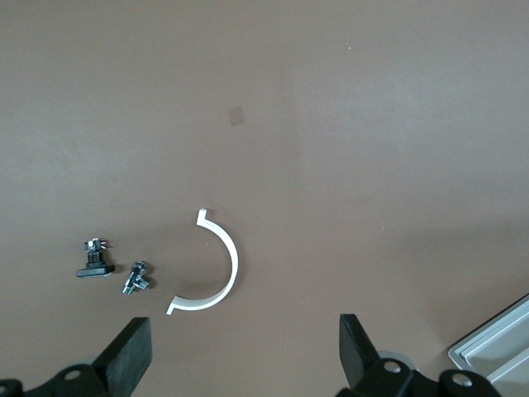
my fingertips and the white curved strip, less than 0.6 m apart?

yes

